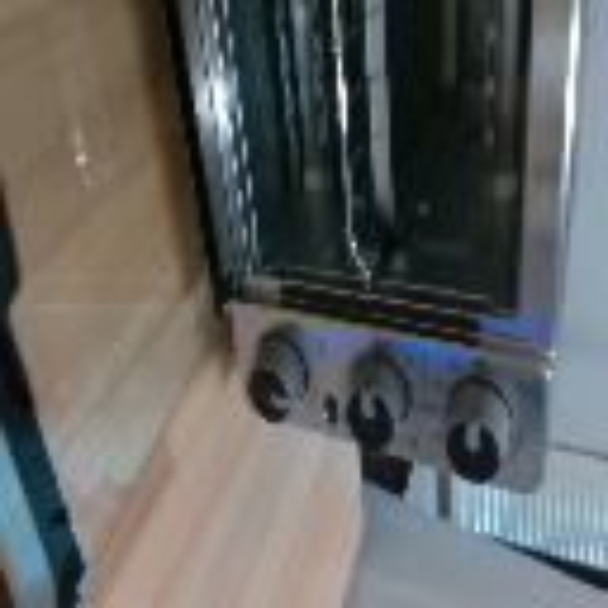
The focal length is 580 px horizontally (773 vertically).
**Question:** At what distance from the camera does the point at (534,486) appear?
A. 33.8 centimetres B. 21.0 centimetres C. 54.3 centimetres D. 87.4 centimetres
**Answer:** A

**Question:** From where this photo was taken, how far away is the point at (173,187)?
A. 20.8 centimetres B. 93.3 centimetres C. 34.3 centimetres D. 56.5 centimetres
**Answer:** C

**Question:** So how much further back is the point at (396,358) than the point at (7,273), then?
A. 25.5 centimetres B. 16.7 centimetres C. 10.9 centimetres D. 39.1 centimetres
**Answer:** C

**Question:** Tell me which of the point at (406,230) and the point at (102,83) is more distant from the lens.
A. the point at (406,230) B. the point at (102,83)
**Answer:** A

